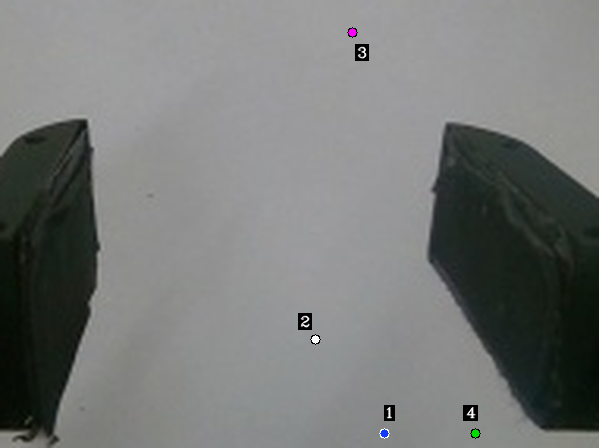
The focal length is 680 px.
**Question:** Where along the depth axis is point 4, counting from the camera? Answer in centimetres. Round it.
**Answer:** approx. 19 cm

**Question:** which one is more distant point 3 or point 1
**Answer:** point 3

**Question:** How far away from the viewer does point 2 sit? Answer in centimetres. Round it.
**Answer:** approx. 18 cm

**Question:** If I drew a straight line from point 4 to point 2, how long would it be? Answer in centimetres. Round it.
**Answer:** approx. 5 cm

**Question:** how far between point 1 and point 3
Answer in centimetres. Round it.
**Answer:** approx. 12 cm

